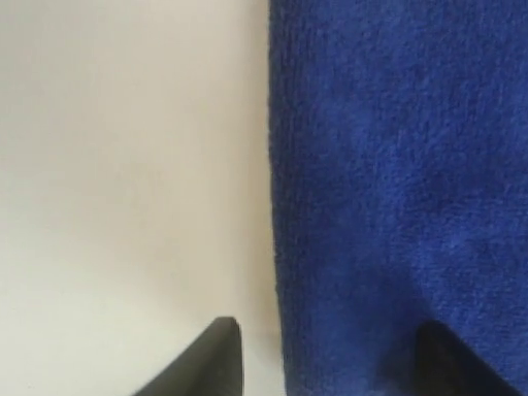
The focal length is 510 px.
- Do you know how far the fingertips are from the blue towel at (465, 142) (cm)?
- approximately 6 cm
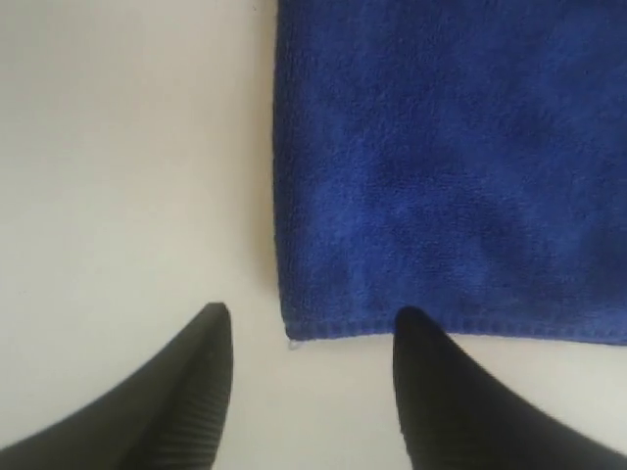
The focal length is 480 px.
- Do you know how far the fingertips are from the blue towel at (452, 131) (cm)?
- approximately 9 cm
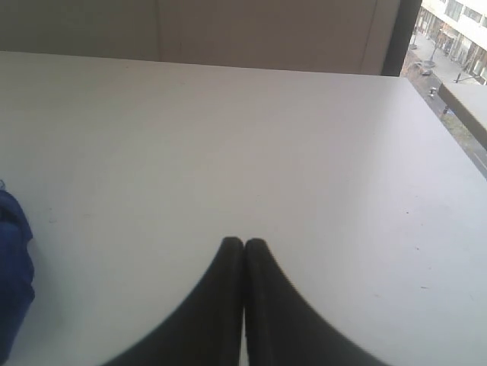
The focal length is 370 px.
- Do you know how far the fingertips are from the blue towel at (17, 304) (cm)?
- approximately 22 cm
